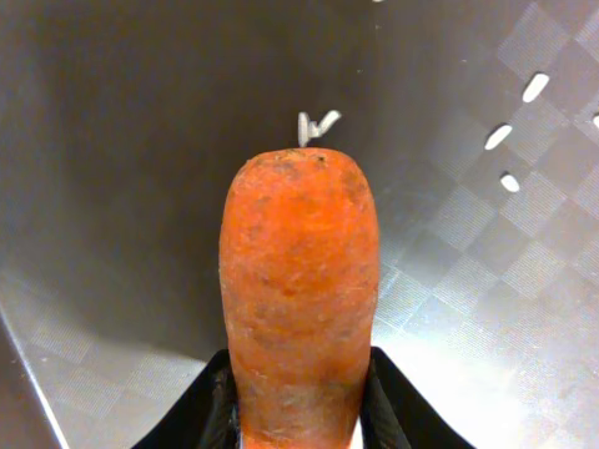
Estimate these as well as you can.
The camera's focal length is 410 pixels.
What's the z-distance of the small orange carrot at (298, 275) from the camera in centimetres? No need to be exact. About 7 centimeters.
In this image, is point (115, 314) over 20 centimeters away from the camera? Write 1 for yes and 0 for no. 0
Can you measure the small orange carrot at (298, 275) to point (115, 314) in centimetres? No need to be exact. 5 centimeters or so.
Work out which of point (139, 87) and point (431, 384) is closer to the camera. I'd say point (139, 87).
